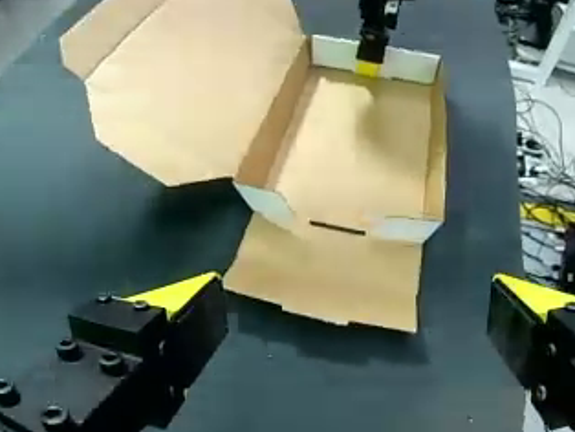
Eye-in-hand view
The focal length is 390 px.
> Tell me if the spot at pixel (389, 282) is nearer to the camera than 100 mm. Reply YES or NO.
NO.
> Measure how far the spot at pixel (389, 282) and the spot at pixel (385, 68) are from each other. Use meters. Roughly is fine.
Approx. 0.23 m.
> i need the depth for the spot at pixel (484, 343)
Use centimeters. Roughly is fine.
Approx. 25 cm.
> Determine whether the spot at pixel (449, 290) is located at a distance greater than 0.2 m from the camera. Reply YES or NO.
YES.
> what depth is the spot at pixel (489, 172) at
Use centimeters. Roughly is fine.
Approx. 32 cm.
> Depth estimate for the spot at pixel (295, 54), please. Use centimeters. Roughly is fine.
Approx. 35 cm.
